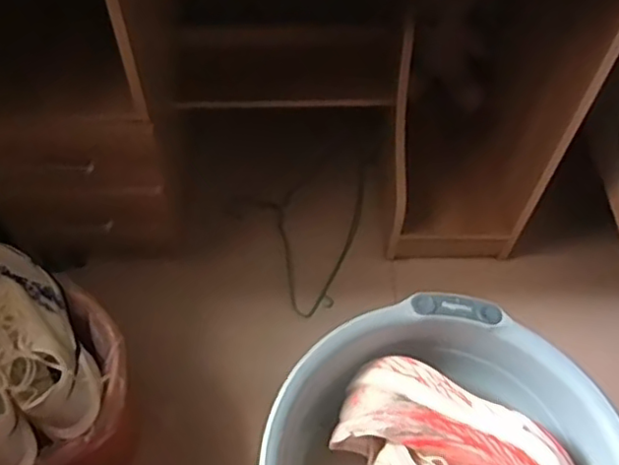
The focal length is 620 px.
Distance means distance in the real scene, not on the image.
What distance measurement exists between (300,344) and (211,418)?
21.4 cm

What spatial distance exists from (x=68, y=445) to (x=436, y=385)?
0.443 meters

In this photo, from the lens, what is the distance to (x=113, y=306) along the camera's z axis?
1032 mm

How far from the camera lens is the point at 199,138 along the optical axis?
48.70 inches

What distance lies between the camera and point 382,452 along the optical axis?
2.221ft

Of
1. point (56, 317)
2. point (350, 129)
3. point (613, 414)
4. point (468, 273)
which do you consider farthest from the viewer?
point (350, 129)

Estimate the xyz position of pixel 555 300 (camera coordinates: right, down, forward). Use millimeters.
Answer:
(436, 123, 1136)

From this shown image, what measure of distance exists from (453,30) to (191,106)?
0.585 metres

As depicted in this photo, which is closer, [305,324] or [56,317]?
[56,317]

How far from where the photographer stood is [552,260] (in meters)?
1.191

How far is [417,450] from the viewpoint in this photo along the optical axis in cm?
66.9

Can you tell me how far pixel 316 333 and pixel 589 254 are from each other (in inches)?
20.55

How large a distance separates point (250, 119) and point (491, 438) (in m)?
0.855

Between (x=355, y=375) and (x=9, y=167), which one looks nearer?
(x=355, y=375)

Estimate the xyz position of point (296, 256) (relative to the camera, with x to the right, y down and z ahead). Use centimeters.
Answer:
(-2.8, 5.0, 125.9)

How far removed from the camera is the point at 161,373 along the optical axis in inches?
41.39

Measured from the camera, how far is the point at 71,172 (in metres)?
0.979

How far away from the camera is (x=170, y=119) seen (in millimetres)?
1093

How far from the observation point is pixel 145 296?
1.071 m

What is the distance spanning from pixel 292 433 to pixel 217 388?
48.7 cm

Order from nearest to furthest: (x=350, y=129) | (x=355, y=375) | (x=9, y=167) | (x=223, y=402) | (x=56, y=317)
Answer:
(x=355, y=375)
(x=56, y=317)
(x=9, y=167)
(x=223, y=402)
(x=350, y=129)

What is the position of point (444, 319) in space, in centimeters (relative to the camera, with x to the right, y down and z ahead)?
(14.4, 9.5, 68.1)

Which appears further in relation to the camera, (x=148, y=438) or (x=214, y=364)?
(x=214, y=364)
